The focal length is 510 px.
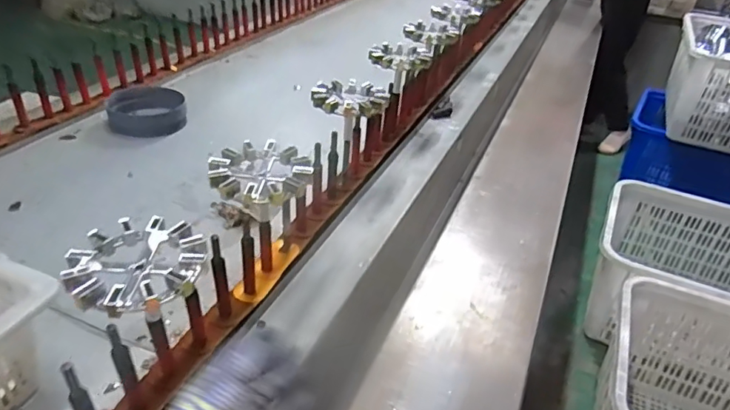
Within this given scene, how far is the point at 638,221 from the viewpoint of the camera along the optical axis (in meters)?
1.900

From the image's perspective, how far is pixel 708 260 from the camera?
1.834 meters

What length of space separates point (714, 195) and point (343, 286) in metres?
2.113

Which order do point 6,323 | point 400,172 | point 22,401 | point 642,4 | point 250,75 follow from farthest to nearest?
point 642,4 → point 250,75 → point 400,172 → point 22,401 → point 6,323

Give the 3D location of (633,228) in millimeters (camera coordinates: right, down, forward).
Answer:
(1017, 92, 1918)

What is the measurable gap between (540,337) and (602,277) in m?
0.295

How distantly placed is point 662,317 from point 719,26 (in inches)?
54.00

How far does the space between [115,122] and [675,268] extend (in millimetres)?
1920

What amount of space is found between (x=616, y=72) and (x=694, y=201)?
1.041 m

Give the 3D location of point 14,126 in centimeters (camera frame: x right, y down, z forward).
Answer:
(-70.8, -15.5, 103.9)

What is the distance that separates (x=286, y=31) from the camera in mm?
1689

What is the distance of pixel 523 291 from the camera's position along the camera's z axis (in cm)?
101.2

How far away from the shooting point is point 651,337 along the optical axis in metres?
1.506

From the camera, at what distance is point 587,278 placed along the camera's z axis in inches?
75.23

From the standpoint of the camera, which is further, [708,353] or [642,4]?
[642,4]

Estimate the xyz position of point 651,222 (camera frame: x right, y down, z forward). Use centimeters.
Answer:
(106.8, 6.8, 188.5)

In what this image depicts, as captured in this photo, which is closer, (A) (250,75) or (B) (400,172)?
(B) (400,172)

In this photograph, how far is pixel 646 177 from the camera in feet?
7.720

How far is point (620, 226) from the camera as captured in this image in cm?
192.5

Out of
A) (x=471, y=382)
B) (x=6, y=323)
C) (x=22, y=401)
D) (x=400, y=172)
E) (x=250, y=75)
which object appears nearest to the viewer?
(x=6, y=323)

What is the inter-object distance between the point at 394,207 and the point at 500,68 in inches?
32.94

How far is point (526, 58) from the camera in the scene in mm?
2049

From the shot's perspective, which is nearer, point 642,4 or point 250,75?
point 250,75
